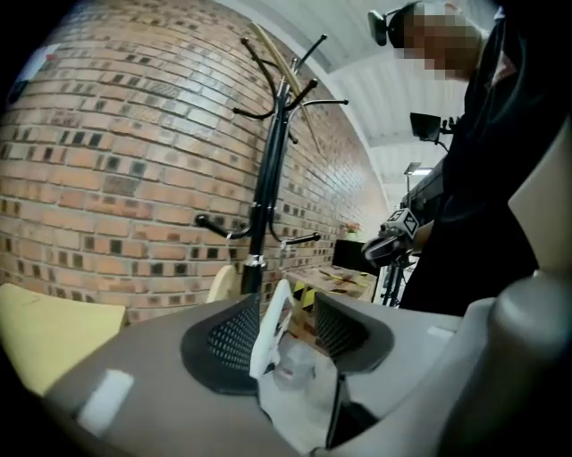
Input: How far from the camera would you say point <166, 161> is (cm)?
Output: 32.6cm
Input: How much is the distance from point <350, 151> to point <397, 155> (cm)?
Output: 197.2cm
Input: How far into the scene is point <220, 123>, counting from the camera (cm)?
Output: 42.3cm
Input: Taking point <337, 184> as the closer one, how much farther is point <397, 155> (cm)?
Output: 107.2cm
Input: Can you estimate how far point <244, 118> is from point <337, 184> (cm)?
Output: 89.8cm
Input: How far is point <350, 151> from me, looking through this camera (cm)?
Output: 131.9cm
Input: Tell me if point <244, 118> is beyond 80cm from the camera. Return a boolean.
Output: false
